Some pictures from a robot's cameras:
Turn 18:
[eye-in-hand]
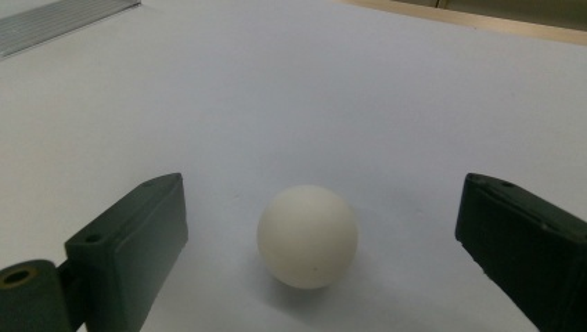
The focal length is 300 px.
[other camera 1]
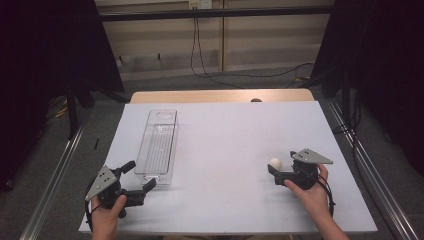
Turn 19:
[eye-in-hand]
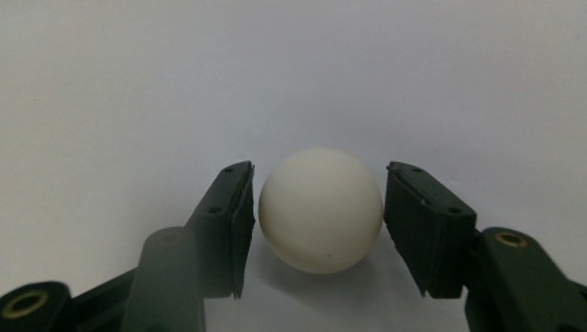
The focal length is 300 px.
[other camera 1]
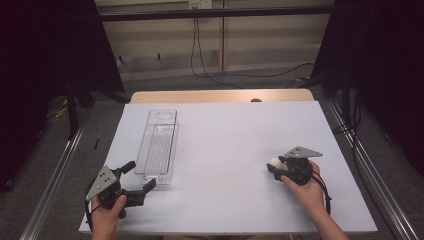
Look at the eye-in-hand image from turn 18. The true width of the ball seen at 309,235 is 3.9 cm.
